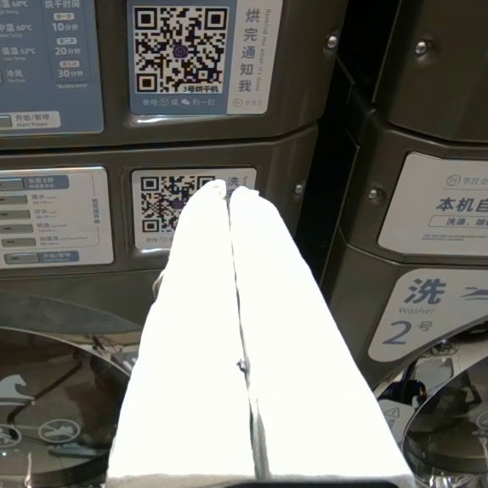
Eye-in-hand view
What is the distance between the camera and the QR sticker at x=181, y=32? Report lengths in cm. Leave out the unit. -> 36.4
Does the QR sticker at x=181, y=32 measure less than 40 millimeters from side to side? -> no
